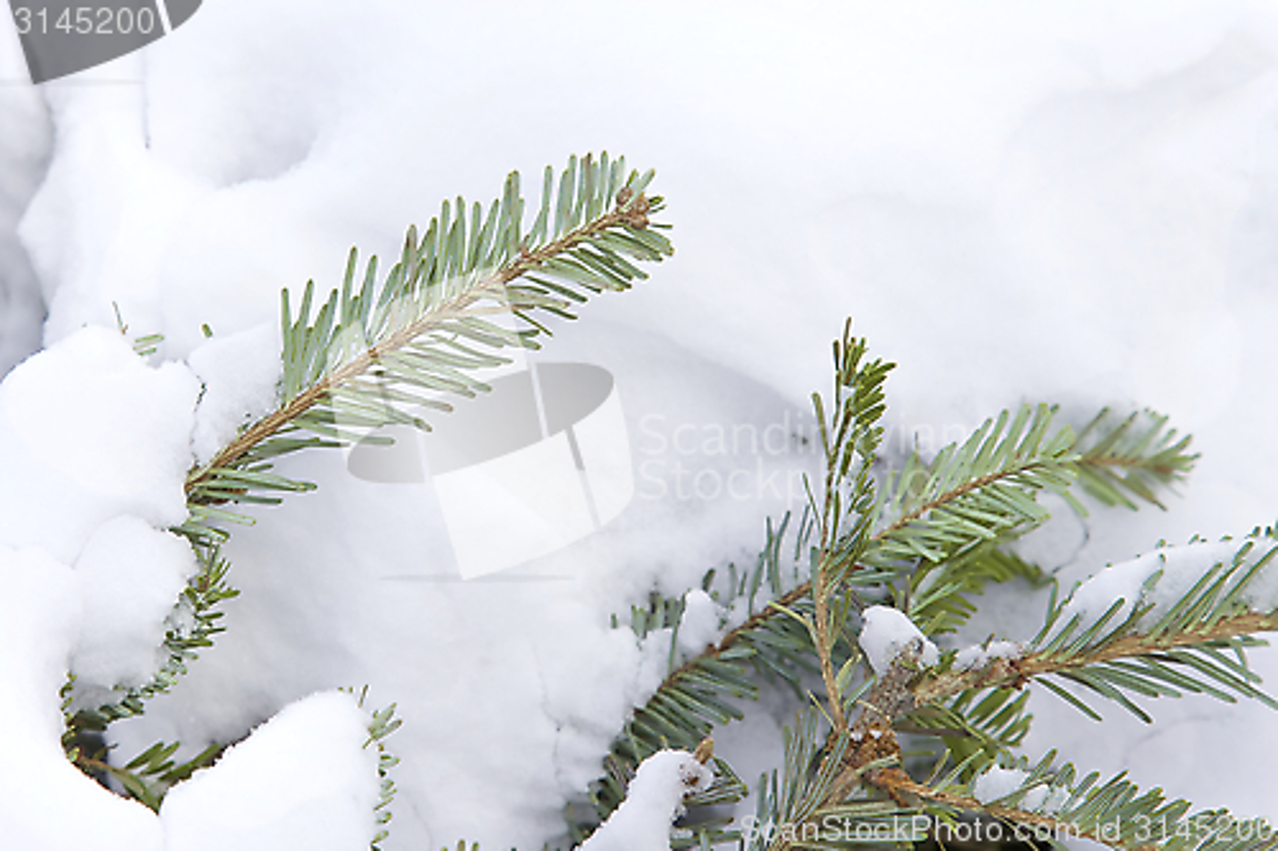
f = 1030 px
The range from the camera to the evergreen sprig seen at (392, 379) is 0.255 m.
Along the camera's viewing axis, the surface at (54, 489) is 0.250 m out.
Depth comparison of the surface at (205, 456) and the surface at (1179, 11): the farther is the surface at (1179, 11).
